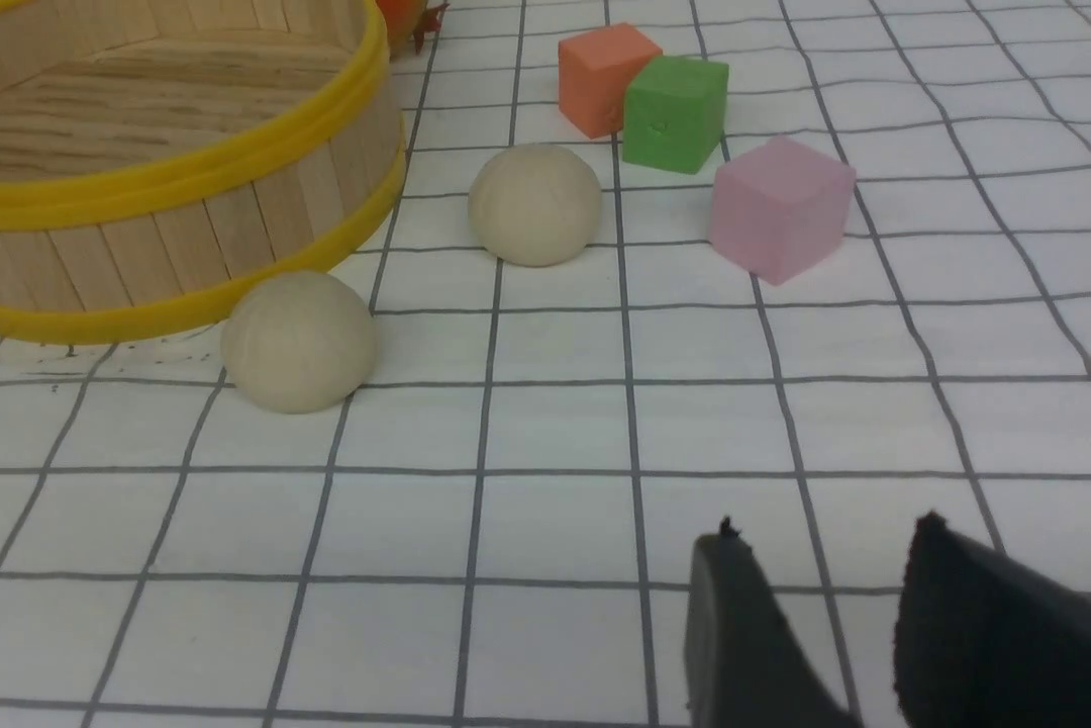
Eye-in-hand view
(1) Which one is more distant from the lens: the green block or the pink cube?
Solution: green block
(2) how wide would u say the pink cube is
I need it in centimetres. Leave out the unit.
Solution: 5
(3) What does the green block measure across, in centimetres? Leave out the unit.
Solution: 4
